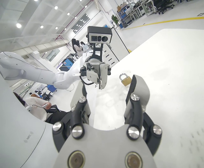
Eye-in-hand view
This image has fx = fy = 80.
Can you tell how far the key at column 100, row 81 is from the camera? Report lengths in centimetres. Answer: Roughly 19.4 centimetres
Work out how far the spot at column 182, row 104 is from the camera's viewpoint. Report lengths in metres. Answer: Roughly 0.169 metres
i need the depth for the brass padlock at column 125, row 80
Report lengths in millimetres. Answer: Roughly 350 millimetres
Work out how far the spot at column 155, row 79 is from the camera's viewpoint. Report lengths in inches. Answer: Roughly 10.9 inches
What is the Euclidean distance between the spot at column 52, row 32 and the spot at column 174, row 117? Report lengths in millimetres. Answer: Roughly 7373 millimetres
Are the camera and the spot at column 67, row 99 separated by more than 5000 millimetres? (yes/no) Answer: No
